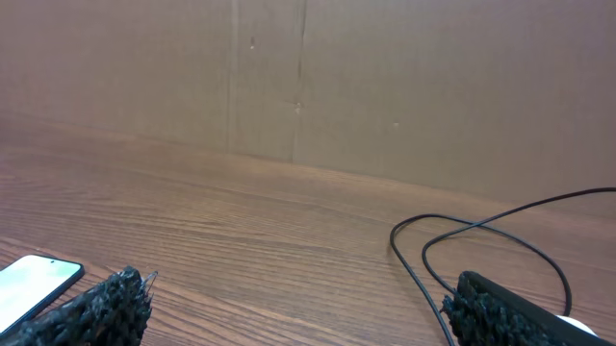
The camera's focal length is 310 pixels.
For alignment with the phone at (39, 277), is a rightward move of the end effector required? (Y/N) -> N
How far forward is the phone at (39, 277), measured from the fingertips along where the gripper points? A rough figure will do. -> 0.17 meters
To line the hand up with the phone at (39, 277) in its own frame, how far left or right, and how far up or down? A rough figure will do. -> left by 0.27 meters and down by 0.16 meters
